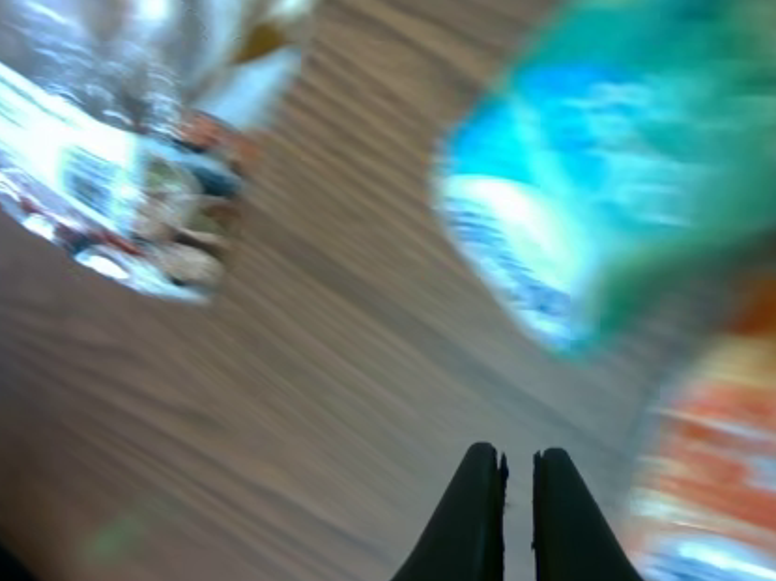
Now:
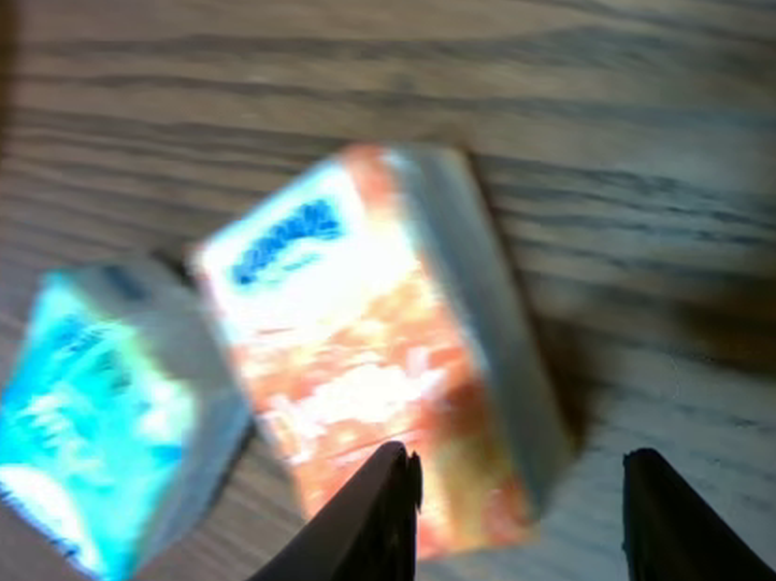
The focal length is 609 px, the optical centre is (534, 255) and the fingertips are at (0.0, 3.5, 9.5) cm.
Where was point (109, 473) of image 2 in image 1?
[686, 210]
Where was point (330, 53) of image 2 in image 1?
out of view
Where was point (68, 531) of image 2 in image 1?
[554, 281]
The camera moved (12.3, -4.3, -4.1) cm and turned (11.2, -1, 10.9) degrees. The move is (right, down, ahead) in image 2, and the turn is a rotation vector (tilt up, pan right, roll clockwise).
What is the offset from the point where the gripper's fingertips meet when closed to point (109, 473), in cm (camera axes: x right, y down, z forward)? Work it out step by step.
Same point in image 1: (686, 210)
Lens distortion: small
Without the rotation = (686, 210) rotated by (-11.2, 1, -10.9) degrees = (697, 300)
Disparity in x = 697 - 109 = 588 px
Pixels from centre = 697 - 534 = 163 px
Depth = (focal length · move right - pixels from centre · move ahead) / disparity = (609 · 12.3 - 163 · (-4.1)) / 588 = (7490.7 - (-668.3)) / 588 = 8159 / 588 = 13.9 cm
Right of the camera ≈ -9.9 cm
Down from the camera ≈ 5.1 cm
Offset = (right, down, depth) - fingertips = (-9.9, 5.1, 13.9) - (0.0, 3.5, 9.5) = (-9.9, 1.6, 4.4) cm
Between the fingers? no
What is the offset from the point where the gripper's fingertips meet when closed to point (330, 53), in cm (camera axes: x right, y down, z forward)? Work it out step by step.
Same point in image 1: out of view, so can't triangulate
Depth by eye ≈ 13.2 cm
Right of the camera = (x - centre x) · depth / focal length = (330 - 534) · 13.2 / 609 = -4.4 cm
Down from the camera = (y - centre y) · depth / focal length = (53 - 255) · 13.2 / 609 = -4.4 cm
Offset = (right, down, depth) - fingertips = (-4.4, -4.4, 13.2) - (0.0, 3.5, 9.5) = (-4.4, -7.9, 3.7) cm
Between the fingers? no
